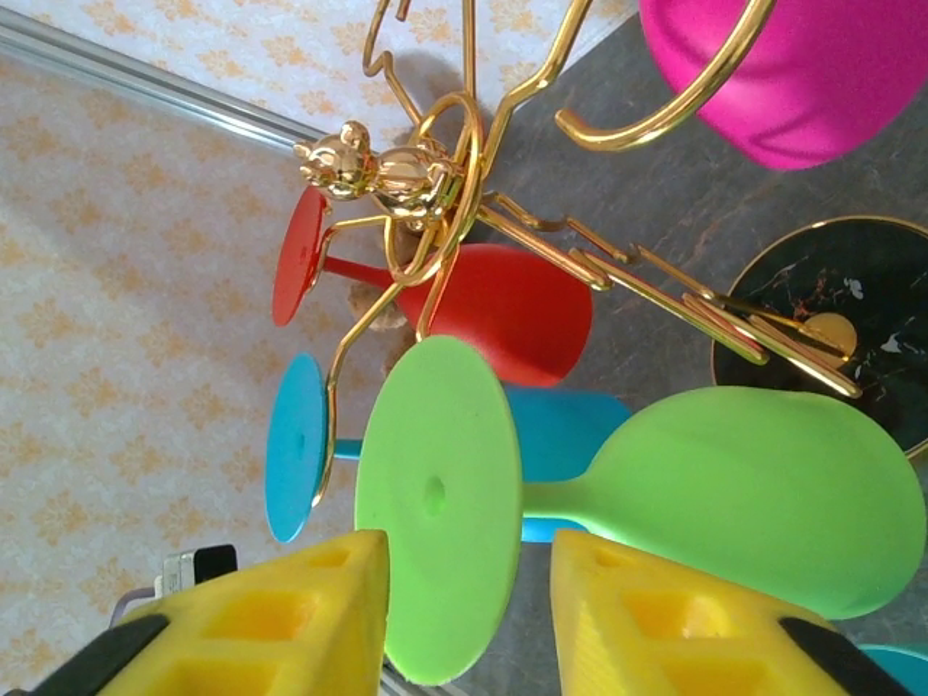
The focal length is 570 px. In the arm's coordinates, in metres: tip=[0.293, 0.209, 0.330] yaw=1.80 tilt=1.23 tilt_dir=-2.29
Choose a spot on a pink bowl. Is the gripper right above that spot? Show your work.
Pink bowl: at (833, 68)
Where the gripper would land: (535, 558)
Gap right in the image ≈ 0.031 m
Gap up in the image ≈ 0.159 m
Image right, in the arm's axes = (cos(yaw), sin(yaw)) = (cos(1.80), sin(1.80)) = (-0.227, 0.974)
Image up, in the arm's axes = (-sin(yaw), cos(yaw)) = (-0.974, -0.227)
Move = gap right * image right + gap up * image up = 0.031 * (-0.227, 0.974) + 0.159 * (-0.974, -0.227) = (-0.162, -0.006) m
New position = tip + move = (0.293, 0.209) + (-0.162, -0.006) = (0.131, 0.203) m
Distance to move = sqrt((-0.162)^2 + (-0.006)^2) = 0.162 m
Lined up (within 0.02 m)? 0.162 >= 0.02, so no
